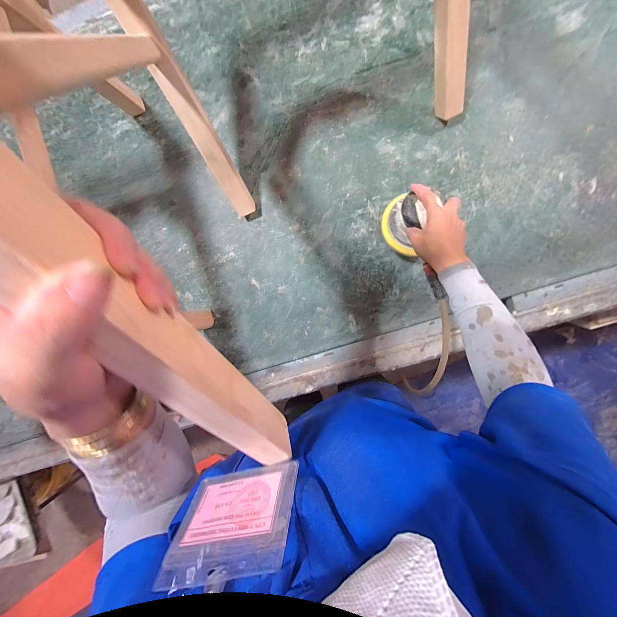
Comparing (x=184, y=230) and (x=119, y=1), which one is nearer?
(x=119, y=1)

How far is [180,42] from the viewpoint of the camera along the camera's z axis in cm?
61.0

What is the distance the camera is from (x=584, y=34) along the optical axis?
538mm

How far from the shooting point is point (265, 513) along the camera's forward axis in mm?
225

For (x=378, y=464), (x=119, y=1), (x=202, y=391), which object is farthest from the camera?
(x=119, y=1)

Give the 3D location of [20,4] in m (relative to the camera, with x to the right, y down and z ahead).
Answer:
(-0.384, -0.405, 0.384)

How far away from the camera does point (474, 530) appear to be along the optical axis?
0.166 meters

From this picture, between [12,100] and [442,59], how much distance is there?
585mm

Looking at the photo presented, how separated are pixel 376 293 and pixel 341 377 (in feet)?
0.649

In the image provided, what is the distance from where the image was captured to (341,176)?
1.966 feet

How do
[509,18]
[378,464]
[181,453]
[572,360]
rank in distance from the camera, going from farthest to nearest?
[572,360]
[509,18]
[181,453]
[378,464]

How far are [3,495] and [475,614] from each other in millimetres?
1335

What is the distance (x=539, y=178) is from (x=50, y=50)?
72.0 centimetres

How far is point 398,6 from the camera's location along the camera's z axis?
56.4cm

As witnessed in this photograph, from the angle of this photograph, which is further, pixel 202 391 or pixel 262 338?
pixel 262 338

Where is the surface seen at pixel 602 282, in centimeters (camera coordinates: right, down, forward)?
(57.8, -5.2, 56.6)

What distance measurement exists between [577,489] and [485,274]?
495 millimetres

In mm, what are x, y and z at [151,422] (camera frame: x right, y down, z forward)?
(-125, 91, 230)

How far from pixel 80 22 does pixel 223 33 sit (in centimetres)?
33.3

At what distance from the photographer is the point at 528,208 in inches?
22.19

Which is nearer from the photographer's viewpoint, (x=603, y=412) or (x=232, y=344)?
(x=232, y=344)

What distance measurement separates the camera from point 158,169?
0.637m

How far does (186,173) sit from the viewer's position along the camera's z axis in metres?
0.630
